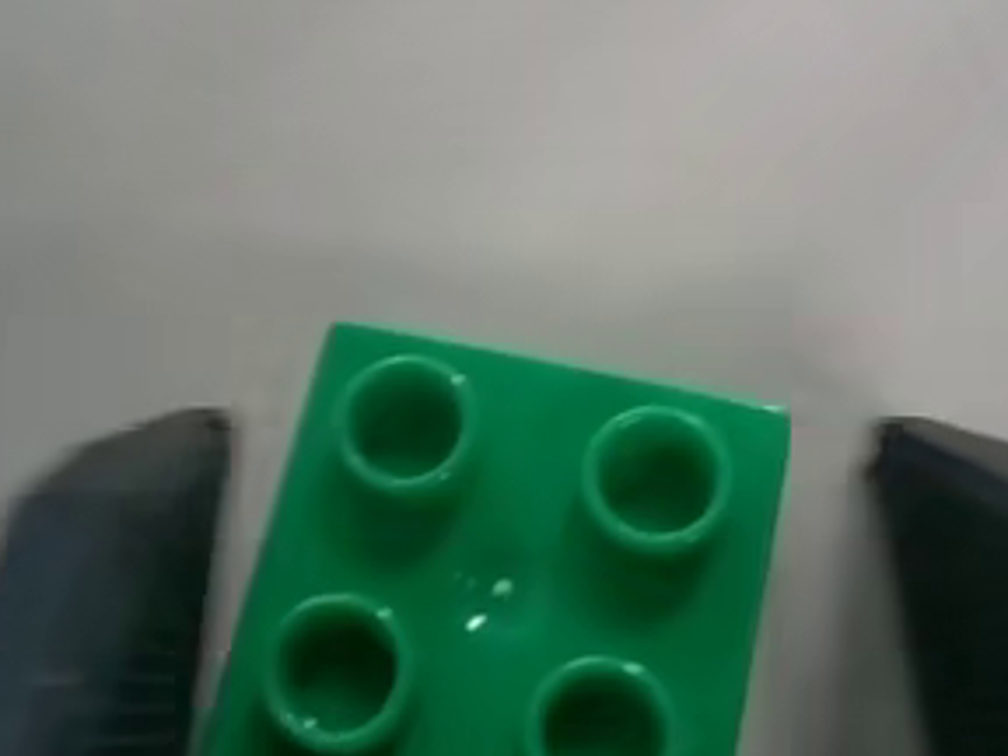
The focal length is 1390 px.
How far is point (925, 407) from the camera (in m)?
0.106
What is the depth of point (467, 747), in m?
0.086
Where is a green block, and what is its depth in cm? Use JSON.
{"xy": [505, 614], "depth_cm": 8.9}
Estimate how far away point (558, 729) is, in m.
0.086
